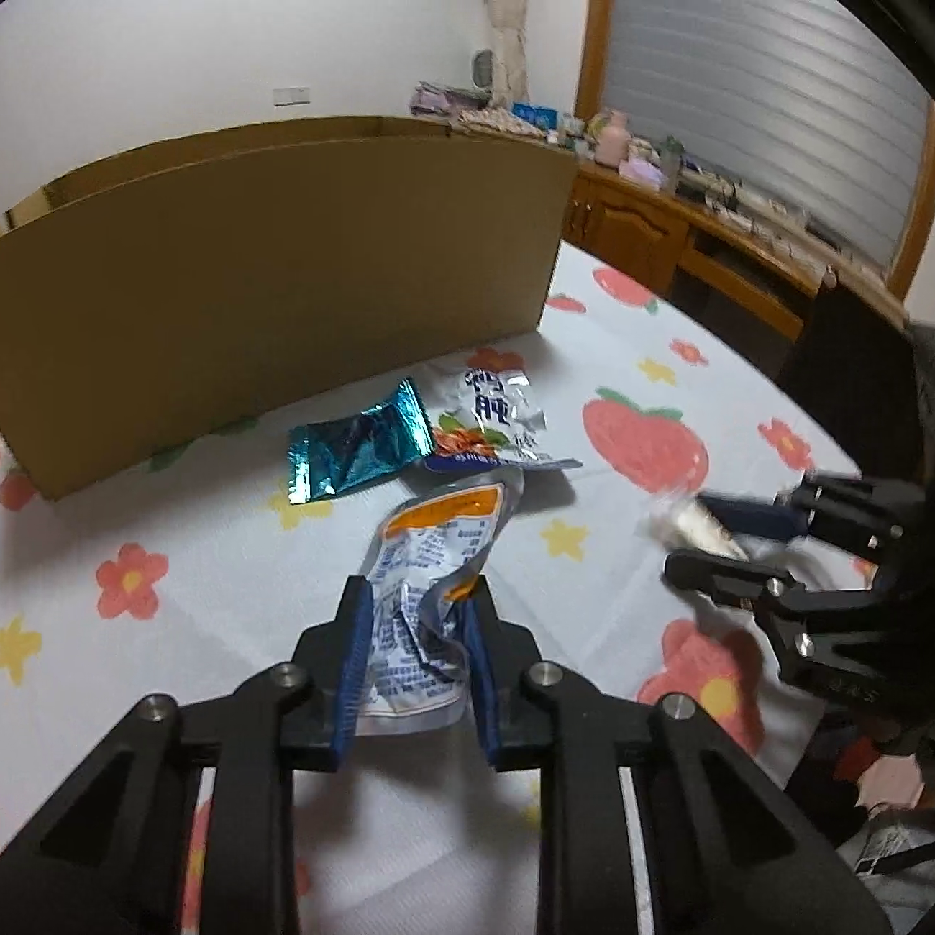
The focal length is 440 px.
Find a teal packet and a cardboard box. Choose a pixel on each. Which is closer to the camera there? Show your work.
Teal packet: pixel (336, 456), depth ≈ 17.6 cm
Cardboard box: pixel (144, 306), depth ≈ 12.9 cm
Comparison: 12.9 < 17.6
Closer: cardboard box
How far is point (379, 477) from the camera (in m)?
0.181
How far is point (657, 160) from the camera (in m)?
1.126
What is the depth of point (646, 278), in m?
1.160
